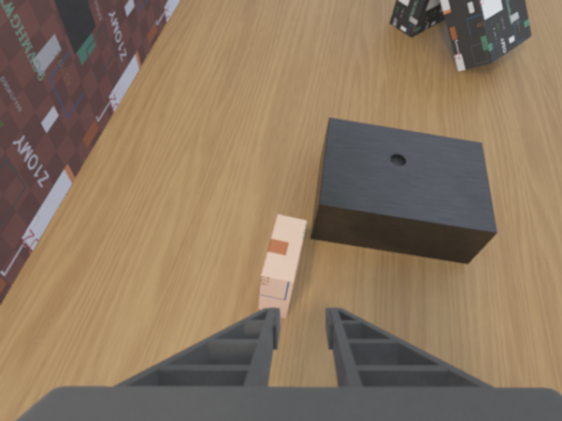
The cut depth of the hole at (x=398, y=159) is 0.004 metres.
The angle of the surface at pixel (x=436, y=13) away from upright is 0 deg.
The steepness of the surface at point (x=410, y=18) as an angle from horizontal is 90 deg.
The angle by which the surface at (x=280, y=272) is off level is 1 deg.
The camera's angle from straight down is 35 deg.
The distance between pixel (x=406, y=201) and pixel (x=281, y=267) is 0.108 metres.
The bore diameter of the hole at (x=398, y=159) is 0.012 metres.
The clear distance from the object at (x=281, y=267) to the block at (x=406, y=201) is 0.024 metres.
